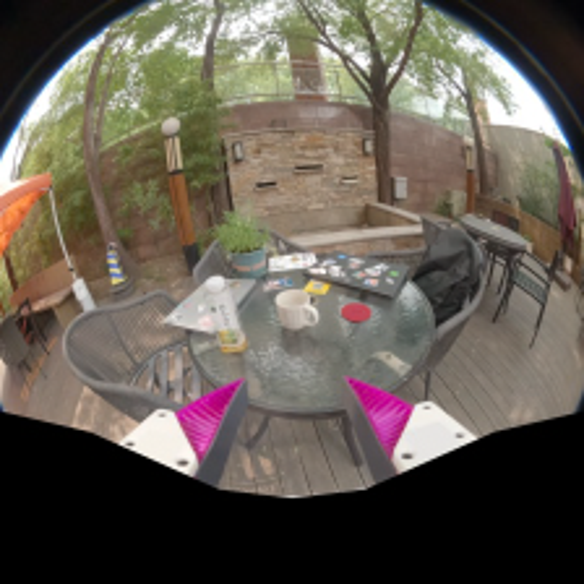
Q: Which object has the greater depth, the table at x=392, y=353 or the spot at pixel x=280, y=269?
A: spot at pixel x=280, y=269
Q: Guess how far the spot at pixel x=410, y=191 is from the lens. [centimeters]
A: 357
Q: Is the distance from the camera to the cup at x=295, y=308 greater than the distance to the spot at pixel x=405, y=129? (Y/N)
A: N
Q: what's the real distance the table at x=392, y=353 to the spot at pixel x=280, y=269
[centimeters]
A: 57
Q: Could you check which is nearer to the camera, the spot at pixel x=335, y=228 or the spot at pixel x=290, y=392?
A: spot at pixel x=290, y=392
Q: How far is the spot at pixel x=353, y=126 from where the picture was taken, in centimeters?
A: 300
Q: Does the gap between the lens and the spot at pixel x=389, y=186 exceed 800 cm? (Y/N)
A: N
